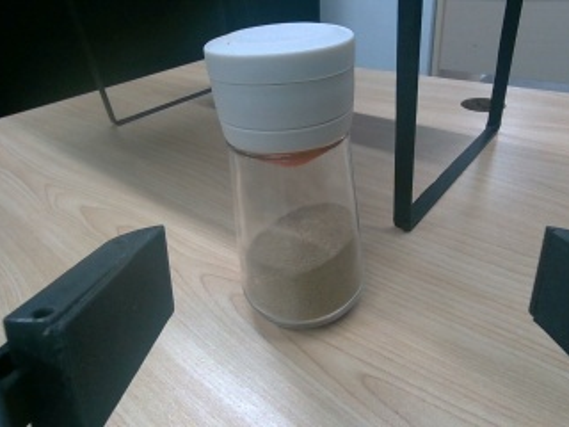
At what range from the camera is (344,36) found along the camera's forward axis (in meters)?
0.132

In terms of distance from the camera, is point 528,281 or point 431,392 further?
point 528,281

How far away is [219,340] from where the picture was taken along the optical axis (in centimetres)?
19.1

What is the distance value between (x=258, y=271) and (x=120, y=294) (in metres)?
0.106

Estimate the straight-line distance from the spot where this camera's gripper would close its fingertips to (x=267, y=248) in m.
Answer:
0.062

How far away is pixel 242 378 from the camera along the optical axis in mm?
172

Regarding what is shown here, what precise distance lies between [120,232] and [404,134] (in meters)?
0.203

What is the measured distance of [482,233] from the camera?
23.7 cm

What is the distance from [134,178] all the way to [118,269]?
0.297 meters

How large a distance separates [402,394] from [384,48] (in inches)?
66.78

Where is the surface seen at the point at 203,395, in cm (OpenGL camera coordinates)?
(-3.4, -7.8, -16.8)

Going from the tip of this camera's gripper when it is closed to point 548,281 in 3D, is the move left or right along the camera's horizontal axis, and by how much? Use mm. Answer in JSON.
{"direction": "right", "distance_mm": 46}

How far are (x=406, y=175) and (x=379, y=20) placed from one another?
5.241 ft

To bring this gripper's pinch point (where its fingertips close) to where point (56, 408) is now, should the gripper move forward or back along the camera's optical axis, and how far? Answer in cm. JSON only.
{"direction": "back", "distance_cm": 5.1}

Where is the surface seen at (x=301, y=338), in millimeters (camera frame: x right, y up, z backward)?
(8, -60, -186)

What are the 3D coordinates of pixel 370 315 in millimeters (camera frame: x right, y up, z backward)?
(44, -52, -193)

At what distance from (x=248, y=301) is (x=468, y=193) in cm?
18.4

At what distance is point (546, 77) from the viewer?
1216mm

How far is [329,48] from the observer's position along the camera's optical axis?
4.92 inches

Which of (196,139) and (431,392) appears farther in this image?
(196,139)

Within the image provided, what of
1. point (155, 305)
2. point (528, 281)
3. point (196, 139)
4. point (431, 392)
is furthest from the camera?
point (196, 139)

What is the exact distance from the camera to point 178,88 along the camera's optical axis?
0.590m

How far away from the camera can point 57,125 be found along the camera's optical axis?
0.496 metres

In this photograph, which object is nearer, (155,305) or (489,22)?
(155,305)

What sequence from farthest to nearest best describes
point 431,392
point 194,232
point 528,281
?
point 194,232, point 528,281, point 431,392

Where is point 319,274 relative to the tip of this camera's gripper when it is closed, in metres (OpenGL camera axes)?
(-0.002, -0.021, -0.060)

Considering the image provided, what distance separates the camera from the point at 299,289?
0.572 feet
